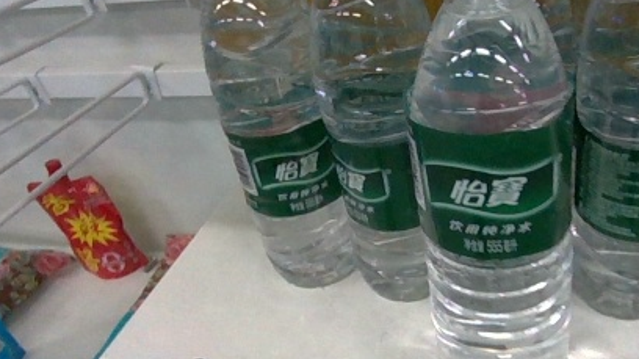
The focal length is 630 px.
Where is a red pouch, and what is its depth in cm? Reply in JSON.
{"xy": [80, 206], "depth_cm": 75.2}
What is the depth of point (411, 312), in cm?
37.7
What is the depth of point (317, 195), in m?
0.361
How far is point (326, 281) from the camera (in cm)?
40.3
